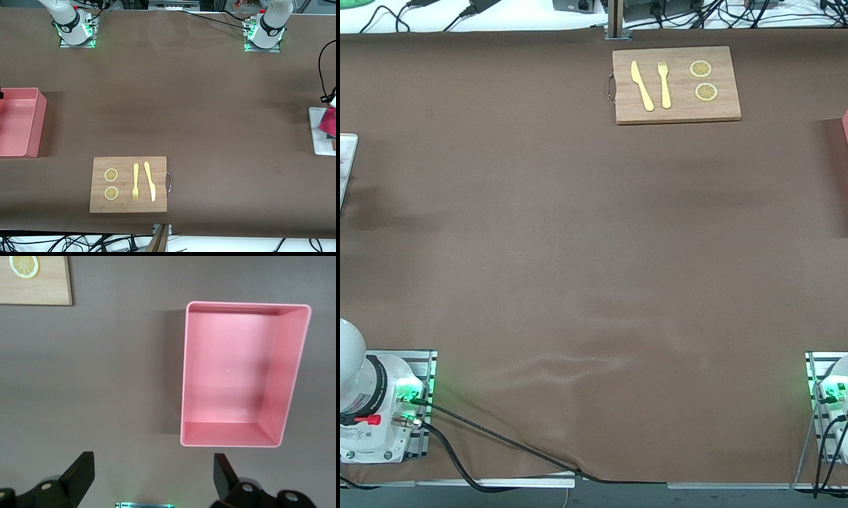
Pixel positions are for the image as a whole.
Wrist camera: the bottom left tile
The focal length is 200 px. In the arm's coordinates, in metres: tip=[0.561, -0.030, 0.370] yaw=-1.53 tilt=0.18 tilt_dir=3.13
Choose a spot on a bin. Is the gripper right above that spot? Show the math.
Bin: at (287, 371)
Spot straight below the gripper: (164, 364)
Error right in the image ≈ 0.277 m
Error up in the image ≈ -0.005 m
Image right, in the arm's axes = (cos(yaw), sin(yaw)) = (cos(-1.53), sin(-1.53)) = (0.041, -0.999)
Image up, in the arm's axes = (-sin(yaw), cos(yaw)) = (0.999, 0.041)
Move = error right · image right + error up · image up = 0.277 · (0.041, -0.999) + (-0.005) · (0.999, 0.041) = (0.006, -0.277) m
New position = tip + move = (0.561, -0.030) + (0.006, -0.277) = (0.567, -0.307) m
Length of the move = √(0.006² + (-0.277)²) = 0.277 m
Lined up (within 0.02 m)? 0.277 ≥ 0.02, so no
